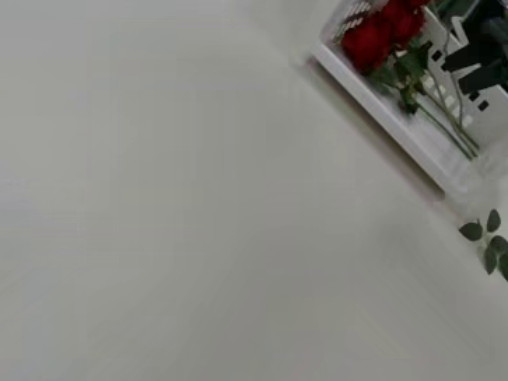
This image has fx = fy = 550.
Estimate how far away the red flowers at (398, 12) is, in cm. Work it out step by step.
Physical span ≈ 7.0 cm
Edges: (386, 2), (419, 31)
Span in the image = sqrt((419 - 386)^2 + (31 - 2)^2) = 44 px
Depth = focal length * physical span / span in the image = 550 * 7.0 / 44 = 87.5 cm
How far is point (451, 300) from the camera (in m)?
0.734
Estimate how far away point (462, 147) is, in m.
1.000
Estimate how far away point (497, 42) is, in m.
0.658
